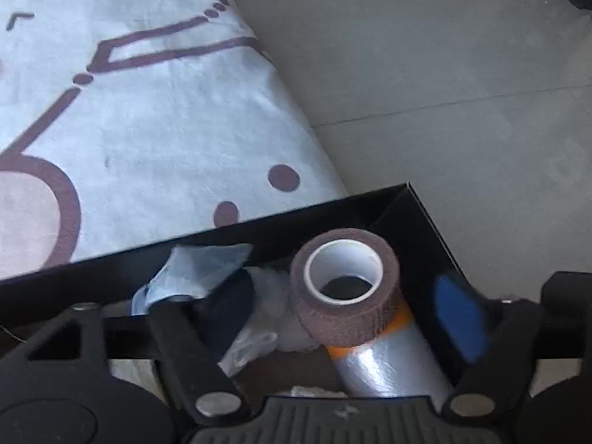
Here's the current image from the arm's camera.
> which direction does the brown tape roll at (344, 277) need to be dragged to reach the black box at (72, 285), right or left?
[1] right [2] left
[2] left
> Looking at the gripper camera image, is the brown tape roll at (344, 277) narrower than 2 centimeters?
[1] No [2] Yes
[1] No
